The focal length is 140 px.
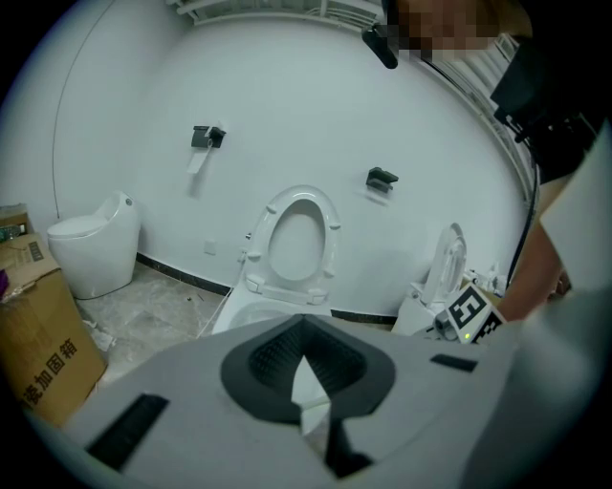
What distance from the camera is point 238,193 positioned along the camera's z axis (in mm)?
821

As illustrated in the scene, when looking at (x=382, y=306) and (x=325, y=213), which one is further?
(x=382, y=306)

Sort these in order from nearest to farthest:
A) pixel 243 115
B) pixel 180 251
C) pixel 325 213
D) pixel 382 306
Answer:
pixel 325 213 → pixel 243 115 → pixel 180 251 → pixel 382 306

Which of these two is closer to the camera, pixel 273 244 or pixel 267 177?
pixel 273 244

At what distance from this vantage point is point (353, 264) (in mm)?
970

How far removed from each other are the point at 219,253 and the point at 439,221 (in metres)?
1.735

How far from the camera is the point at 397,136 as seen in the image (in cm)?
78.7

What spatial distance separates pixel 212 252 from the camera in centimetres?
89.3

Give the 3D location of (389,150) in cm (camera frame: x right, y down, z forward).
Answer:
(58.5, -65.1, 81.1)

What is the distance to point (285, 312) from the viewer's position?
0.521 meters

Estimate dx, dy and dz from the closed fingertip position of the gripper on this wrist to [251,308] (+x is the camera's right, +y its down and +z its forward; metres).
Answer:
(-0.196, 0.169, 0.351)

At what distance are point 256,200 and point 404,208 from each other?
1.013m

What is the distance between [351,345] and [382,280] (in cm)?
114.4

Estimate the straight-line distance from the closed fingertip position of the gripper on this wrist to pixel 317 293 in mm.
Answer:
462

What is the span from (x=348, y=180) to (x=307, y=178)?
0.260 metres

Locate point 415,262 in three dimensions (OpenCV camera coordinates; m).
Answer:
(0.905, 0.148, 1.012)

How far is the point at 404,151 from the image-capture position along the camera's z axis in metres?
0.816

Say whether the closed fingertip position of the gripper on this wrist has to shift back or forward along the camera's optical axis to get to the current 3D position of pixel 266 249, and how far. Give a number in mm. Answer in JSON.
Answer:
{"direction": "forward", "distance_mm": 408}

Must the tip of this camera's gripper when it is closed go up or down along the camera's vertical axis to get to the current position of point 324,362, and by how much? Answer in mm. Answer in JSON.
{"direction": "down", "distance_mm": 21}

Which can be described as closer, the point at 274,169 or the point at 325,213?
the point at 325,213

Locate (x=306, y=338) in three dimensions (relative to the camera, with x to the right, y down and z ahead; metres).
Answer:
(0.001, 0.069, 0.094)

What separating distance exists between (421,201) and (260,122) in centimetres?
125.7

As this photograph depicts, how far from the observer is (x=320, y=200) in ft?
1.829

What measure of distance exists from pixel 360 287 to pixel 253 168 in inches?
43.02

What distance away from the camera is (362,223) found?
35.98 inches

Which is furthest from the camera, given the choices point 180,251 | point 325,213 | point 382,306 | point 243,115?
point 382,306

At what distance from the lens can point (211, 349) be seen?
5.2 centimetres
